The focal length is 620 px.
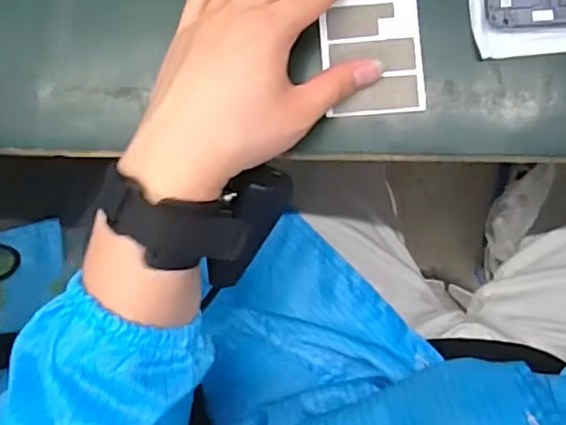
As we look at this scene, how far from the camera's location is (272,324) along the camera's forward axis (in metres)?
0.484

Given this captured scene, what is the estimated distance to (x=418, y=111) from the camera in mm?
348

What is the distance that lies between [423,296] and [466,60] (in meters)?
0.274

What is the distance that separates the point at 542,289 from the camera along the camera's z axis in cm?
53.6

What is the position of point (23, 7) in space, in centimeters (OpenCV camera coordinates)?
(-15.4, -12.4, 37.9)

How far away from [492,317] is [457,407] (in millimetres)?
228

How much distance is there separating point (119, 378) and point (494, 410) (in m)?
0.186

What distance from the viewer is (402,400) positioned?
356 mm

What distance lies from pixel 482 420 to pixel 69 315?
0.214 m

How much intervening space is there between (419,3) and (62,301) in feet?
0.832

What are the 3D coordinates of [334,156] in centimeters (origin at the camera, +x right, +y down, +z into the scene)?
(3.1, -3.3, 35.6)

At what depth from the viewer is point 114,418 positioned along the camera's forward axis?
1.047 feet

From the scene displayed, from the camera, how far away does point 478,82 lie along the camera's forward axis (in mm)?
340

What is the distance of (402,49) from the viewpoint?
346 mm

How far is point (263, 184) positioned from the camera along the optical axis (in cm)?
34.3

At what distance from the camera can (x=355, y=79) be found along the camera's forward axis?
13.27 inches

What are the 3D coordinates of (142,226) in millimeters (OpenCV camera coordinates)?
(-65, 5, 307)
